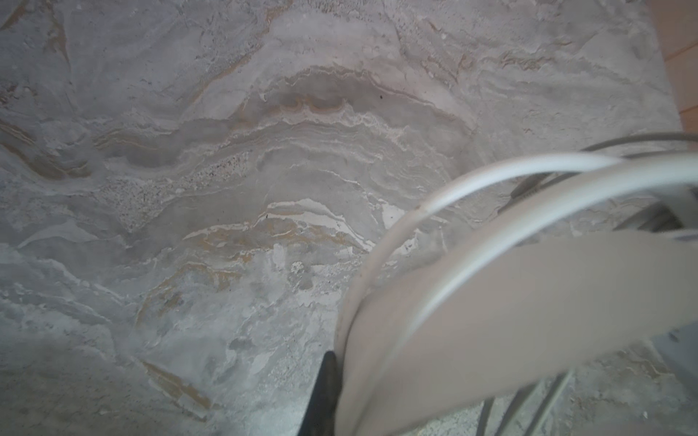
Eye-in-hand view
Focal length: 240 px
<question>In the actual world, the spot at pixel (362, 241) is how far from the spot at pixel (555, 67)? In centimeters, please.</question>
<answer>28.2cm.</answer>
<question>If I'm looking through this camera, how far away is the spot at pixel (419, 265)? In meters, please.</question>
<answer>0.202m.</answer>
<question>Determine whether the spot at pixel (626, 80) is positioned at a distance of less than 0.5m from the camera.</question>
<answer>Yes.</answer>
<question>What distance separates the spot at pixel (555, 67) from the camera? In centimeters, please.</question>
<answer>26.2cm.</answer>
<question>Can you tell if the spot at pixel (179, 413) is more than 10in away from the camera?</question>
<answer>No.</answer>
